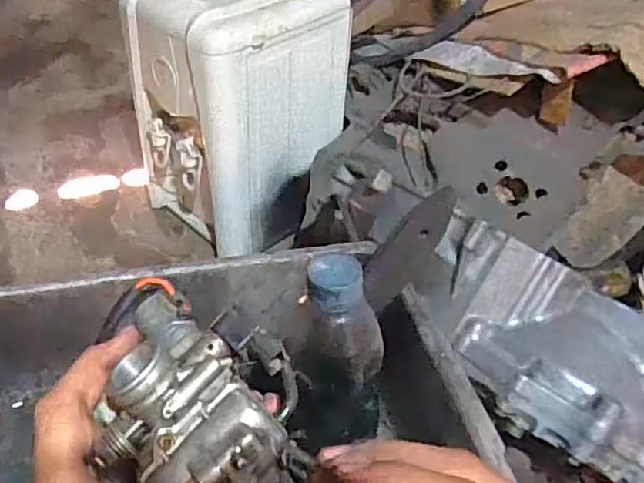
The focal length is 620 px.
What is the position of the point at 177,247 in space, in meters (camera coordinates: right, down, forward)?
(-0.294, 0.012, 1.217)

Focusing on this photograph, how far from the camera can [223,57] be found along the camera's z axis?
90.2 cm

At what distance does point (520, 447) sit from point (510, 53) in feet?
2.157

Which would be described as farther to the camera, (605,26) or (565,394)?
(605,26)

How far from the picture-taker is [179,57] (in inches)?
37.56

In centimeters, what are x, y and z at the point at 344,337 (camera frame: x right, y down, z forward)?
(1.2, 5.7, 37.5)

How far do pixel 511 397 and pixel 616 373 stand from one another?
9.9 cm

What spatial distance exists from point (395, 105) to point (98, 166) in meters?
0.724

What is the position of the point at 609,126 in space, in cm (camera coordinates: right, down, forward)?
(46.6, -19.0, 109.1)

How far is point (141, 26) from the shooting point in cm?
100.2

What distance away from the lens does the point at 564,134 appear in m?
1.095

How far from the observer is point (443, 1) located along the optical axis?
48.46 inches

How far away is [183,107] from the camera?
100.8cm

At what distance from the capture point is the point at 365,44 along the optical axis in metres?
1.277

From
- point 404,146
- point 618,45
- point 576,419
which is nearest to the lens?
point 576,419

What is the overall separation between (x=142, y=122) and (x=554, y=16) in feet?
2.495

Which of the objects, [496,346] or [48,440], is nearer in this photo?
[48,440]

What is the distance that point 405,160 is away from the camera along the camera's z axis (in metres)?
1.108

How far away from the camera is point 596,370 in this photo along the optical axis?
63.0 centimetres

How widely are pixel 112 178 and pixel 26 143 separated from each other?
28.9 cm

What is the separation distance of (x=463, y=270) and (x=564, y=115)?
0.527m

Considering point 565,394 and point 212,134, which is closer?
point 565,394

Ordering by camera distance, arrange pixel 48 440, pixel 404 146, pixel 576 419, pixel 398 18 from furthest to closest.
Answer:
pixel 398 18 > pixel 404 146 > pixel 576 419 > pixel 48 440
